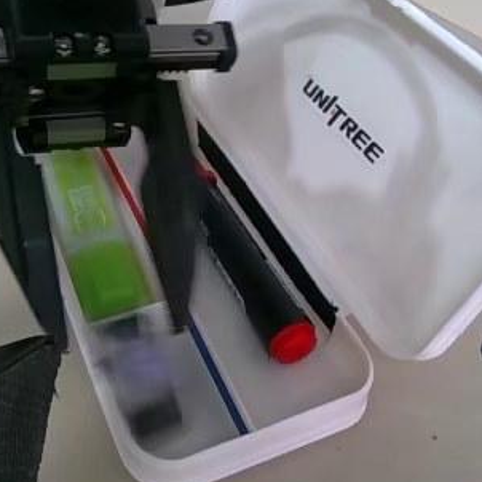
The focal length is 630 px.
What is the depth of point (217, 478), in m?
0.196
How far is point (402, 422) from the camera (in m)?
0.220
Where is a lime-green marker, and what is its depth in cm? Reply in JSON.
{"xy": [110, 283], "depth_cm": 23.5}
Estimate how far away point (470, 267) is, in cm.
19.0
